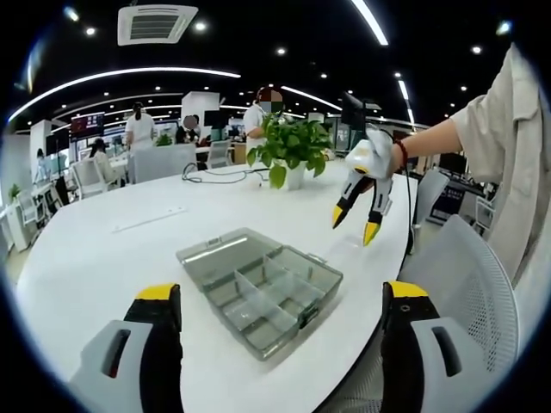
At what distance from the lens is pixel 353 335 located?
17.6 cm

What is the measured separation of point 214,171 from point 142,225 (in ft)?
2.410

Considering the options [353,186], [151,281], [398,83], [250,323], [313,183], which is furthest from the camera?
[398,83]

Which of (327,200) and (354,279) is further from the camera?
(327,200)

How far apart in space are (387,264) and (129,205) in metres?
0.845

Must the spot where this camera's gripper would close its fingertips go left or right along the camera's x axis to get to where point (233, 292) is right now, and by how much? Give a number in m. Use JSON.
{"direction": "left", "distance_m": 0.070}

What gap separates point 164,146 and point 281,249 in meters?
1.130

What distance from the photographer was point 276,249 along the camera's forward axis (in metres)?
0.291

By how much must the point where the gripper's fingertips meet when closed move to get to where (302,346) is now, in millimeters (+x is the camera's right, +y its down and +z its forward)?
(24, 110, 53)

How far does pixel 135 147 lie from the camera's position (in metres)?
1.611

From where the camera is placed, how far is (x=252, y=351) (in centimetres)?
15.9

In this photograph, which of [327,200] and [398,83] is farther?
[398,83]

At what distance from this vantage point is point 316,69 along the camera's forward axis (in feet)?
11.853

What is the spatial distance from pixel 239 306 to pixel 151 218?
1.377 ft

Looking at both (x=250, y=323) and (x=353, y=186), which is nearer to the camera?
(x=250, y=323)

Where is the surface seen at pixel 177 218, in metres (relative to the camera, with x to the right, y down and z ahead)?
(-0.293, 0.038, 0.461)

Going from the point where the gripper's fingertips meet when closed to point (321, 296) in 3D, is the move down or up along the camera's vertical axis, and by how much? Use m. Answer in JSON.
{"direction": "down", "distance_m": 0.050}

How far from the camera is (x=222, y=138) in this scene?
3621 mm

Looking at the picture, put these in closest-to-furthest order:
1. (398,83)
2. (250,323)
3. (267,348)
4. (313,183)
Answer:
(267,348) < (250,323) < (313,183) < (398,83)

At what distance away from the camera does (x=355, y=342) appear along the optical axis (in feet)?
0.546

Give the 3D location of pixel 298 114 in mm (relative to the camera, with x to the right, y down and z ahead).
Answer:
(624, -3085, 5603)

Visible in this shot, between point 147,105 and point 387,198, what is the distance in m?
7.225

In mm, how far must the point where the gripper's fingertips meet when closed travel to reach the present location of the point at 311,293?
115

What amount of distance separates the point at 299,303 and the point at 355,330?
0.092 m

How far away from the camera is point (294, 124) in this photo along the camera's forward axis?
69.2cm

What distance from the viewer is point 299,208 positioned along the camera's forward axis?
0.574m

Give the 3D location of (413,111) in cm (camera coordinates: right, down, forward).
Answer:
(443.2, -312.5, 417.8)
